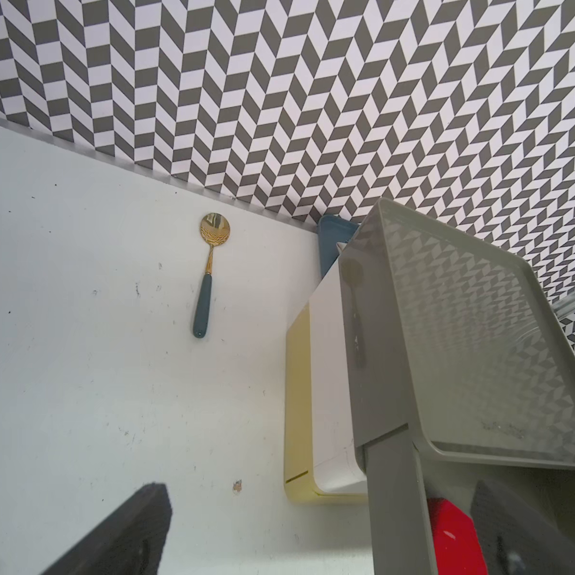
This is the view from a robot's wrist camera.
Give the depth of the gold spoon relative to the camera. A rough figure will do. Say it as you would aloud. four hundred seventy-one millimetres
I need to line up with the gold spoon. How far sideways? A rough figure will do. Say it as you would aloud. left one hundred thirty-one millimetres
